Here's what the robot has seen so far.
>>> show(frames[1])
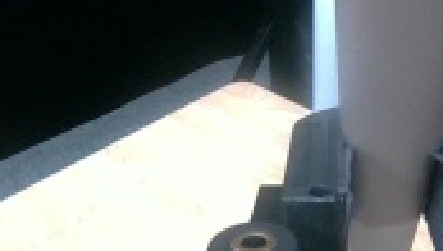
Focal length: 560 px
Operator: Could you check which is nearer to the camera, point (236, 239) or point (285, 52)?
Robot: point (236, 239)
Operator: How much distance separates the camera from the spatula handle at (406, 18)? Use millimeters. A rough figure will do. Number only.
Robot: 68
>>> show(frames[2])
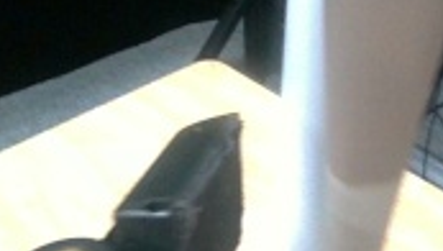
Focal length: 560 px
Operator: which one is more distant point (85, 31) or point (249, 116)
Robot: point (85, 31)
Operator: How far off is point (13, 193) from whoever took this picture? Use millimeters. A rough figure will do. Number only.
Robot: 532
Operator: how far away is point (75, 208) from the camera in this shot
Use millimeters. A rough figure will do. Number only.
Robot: 512
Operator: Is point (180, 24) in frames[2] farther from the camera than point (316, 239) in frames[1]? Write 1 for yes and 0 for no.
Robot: 1
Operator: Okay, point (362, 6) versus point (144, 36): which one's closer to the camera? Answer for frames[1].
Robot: point (362, 6)
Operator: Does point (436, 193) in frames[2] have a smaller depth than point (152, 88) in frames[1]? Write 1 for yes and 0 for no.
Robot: 1
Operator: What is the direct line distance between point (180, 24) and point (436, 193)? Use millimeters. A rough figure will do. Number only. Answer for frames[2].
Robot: 1256
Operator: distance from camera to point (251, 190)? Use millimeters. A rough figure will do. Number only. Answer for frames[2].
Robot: 516
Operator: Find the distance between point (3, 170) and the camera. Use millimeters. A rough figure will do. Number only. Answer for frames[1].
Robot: 1605
